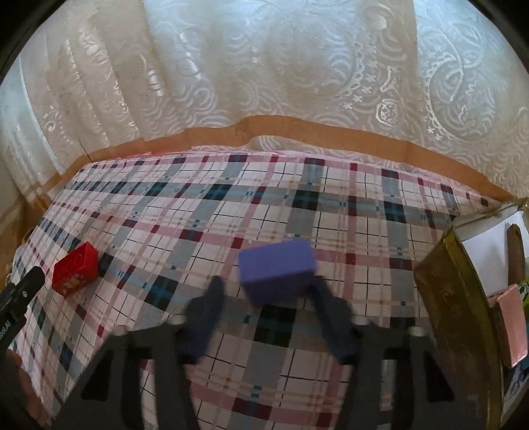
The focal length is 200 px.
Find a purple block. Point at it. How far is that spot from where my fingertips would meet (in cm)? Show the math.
Where the fingertips would meet: at (268, 283), depth ≈ 12.9 cm
Purple block: at (276, 272), depth ≈ 9.6 cm
Forward = object depth - fingertip depth = 9.6 - 12.9 = -3.3 cm
Right of the fingertips ≈ 0.4 cm
Down from the fingertips ≈ -1.5 cm
Distance = √(forward² + right² + down²) = √((-3.3)² + 0.4² + (-1.5)²) = 3.6 cm
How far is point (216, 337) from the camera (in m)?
0.109
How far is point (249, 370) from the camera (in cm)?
9.5
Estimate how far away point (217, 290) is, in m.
0.096
